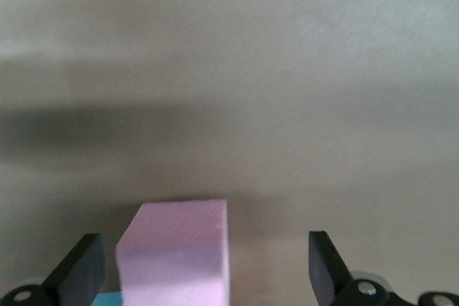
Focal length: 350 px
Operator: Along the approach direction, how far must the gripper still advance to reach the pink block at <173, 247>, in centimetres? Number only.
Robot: 2.0
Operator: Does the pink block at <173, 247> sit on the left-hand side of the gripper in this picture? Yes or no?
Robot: Yes
